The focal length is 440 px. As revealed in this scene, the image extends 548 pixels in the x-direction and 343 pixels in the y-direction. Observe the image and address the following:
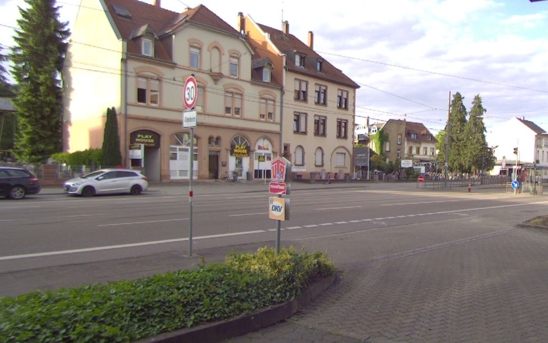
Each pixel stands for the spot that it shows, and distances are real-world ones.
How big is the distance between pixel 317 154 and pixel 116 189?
26986mm

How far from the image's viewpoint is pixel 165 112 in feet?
121

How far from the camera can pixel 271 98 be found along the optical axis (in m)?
44.6

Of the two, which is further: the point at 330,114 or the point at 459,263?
the point at 330,114

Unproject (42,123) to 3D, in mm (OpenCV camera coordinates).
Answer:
(-20970, -4130, 43609)

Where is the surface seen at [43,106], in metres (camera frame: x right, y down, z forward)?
(-20.32, -5.47, 42.52)

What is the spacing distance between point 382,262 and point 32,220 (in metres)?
10.3

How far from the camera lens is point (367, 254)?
28.9ft

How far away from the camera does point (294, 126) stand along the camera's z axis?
47.2 metres

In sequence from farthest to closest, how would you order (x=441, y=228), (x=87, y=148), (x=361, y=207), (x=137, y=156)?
(x=137, y=156)
(x=87, y=148)
(x=361, y=207)
(x=441, y=228)

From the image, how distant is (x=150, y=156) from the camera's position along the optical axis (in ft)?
125

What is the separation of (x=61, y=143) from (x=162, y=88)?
1327cm

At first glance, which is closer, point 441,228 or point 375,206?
point 441,228

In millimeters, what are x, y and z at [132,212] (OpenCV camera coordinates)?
(-4684, 1346, 15489)

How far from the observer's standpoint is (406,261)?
801cm

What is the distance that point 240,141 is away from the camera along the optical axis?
42.1 m

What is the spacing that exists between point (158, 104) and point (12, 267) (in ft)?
99.2

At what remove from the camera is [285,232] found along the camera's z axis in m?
12.0

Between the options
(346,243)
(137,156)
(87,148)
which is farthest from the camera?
(137,156)

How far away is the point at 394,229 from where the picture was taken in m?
12.2

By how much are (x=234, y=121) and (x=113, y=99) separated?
10603mm

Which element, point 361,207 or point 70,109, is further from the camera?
point 70,109

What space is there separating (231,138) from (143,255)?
110 ft
